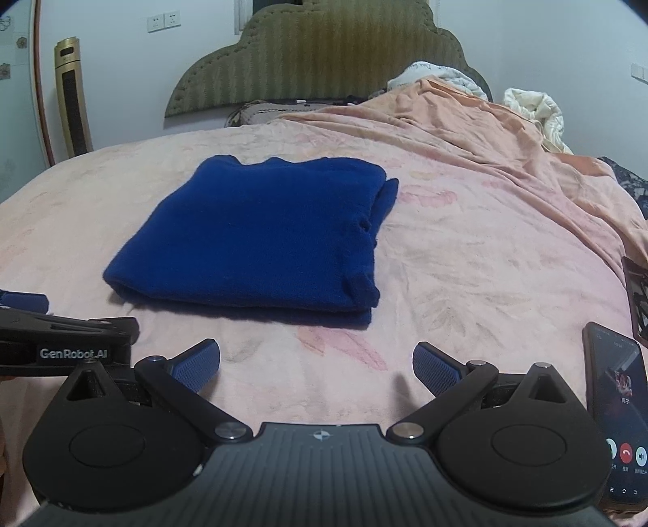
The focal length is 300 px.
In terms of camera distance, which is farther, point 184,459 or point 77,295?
point 77,295

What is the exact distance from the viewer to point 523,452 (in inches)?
1.66

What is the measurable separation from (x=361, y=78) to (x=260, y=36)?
608mm

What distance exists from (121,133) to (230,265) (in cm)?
157.1

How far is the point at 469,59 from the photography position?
1.496 meters

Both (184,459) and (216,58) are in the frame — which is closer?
(184,459)

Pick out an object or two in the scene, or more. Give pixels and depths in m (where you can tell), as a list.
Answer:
- green headboard (324,53): 1.277 m
- gold tower fan (73,97)
- phone (616,410)
- rumpled orange blanket (466,126): 0.597 m

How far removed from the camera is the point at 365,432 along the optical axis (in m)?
0.058

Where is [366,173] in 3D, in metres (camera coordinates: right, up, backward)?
(0.052, 0.111, -0.324)

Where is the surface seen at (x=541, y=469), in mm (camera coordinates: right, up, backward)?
(42, -38, -36)

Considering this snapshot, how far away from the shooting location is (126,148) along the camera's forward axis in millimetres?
621

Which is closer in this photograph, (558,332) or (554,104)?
(558,332)

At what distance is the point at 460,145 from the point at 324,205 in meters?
0.396

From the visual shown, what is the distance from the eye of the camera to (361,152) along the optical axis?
0.477 metres

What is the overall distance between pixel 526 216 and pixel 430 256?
193 millimetres

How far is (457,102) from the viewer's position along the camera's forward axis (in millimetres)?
647

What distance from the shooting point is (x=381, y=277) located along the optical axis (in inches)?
8.97

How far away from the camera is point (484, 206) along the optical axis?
33.1cm
